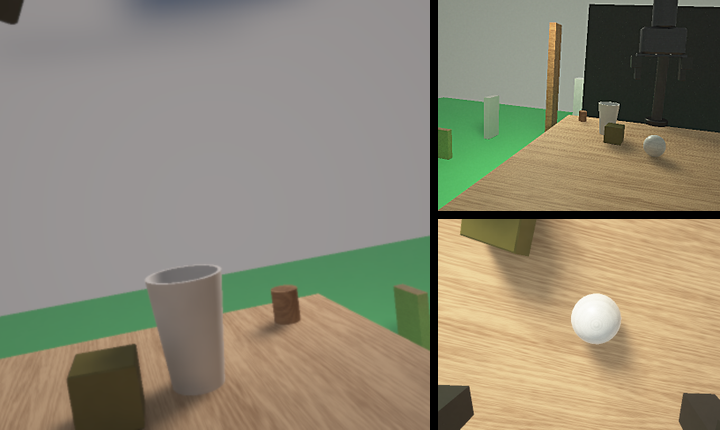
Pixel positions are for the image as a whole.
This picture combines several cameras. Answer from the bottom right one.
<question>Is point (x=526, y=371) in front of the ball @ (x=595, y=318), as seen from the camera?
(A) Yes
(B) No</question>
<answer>B</answer>
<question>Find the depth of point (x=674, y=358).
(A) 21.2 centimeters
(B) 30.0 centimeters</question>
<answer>B</answer>
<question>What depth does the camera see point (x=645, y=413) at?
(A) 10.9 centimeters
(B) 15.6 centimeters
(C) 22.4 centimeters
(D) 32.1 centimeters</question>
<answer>D</answer>
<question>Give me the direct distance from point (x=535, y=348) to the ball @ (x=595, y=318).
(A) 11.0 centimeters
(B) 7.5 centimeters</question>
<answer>A</answer>
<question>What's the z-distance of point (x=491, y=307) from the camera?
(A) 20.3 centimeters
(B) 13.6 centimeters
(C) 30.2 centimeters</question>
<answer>C</answer>
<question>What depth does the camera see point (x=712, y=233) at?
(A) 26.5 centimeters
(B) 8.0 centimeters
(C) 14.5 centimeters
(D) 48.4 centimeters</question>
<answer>A</answer>
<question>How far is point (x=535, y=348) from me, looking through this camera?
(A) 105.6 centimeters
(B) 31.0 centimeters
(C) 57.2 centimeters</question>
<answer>B</answer>
